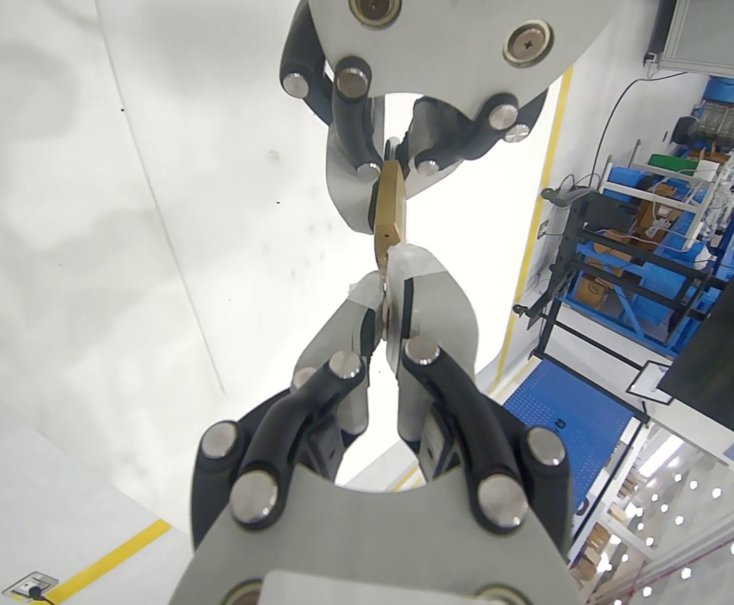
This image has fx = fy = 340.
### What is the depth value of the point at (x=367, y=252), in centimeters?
Depth: 31.9 centimeters.

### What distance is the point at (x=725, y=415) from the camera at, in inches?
It's about 78.7 inches away.

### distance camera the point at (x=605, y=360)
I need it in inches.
The point at (x=605, y=360) sits about 116.8 inches away.

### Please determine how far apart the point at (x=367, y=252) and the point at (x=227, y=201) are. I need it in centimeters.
Around 14.2 centimeters.

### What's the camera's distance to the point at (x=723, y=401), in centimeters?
197.6 centimeters from the camera.

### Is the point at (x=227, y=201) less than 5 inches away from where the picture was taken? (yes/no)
No

